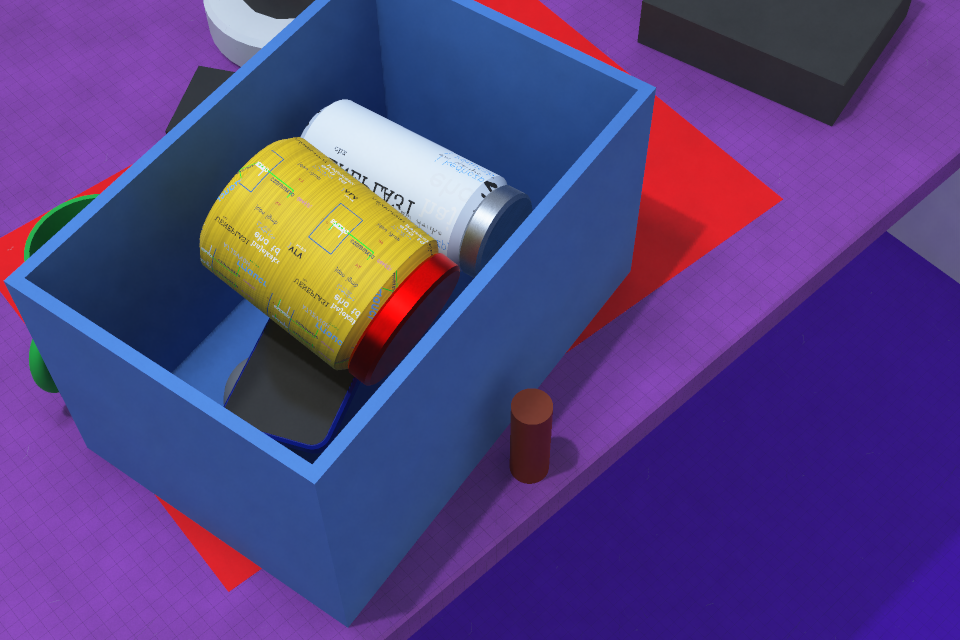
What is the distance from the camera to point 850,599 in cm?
171.5

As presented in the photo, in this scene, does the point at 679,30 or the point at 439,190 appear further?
the point at 679,30

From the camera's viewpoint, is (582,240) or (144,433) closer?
(144,433)

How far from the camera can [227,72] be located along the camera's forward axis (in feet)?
3.146

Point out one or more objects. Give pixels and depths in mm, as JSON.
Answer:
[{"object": "cylinder", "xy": [530, 435], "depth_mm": 754}]

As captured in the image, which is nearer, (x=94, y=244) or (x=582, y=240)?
(x=94, y=244)

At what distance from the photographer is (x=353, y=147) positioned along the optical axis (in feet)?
2.552

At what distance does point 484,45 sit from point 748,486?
3.719ft

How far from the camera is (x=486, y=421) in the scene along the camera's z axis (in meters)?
0.782

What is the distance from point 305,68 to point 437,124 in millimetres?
116

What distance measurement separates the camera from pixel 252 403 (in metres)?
0.756

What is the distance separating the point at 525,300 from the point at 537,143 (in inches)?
5.62

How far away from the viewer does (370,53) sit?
0.860 metres

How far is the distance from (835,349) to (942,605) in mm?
395

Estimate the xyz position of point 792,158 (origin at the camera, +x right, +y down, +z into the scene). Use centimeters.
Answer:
(21.8, -11.3, 94.4)

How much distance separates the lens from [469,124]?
86.8cm

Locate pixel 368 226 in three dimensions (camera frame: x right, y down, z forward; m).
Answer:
(-0.057, -0.048, 0.697)

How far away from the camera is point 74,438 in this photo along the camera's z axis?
2.693ft
